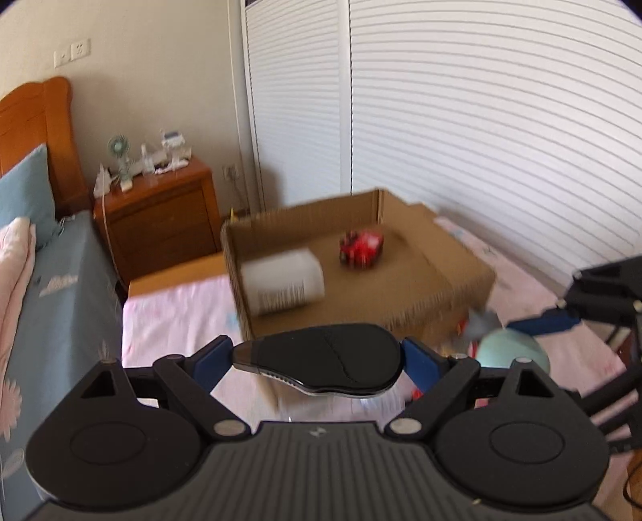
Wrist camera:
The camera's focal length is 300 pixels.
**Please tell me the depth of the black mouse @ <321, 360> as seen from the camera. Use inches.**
5.4

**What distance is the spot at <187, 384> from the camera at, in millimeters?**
79

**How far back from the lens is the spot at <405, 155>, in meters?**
0.659

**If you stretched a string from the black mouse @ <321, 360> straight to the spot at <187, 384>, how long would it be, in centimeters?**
7.2

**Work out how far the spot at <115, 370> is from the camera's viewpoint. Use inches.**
3.1

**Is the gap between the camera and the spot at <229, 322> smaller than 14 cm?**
Nope.

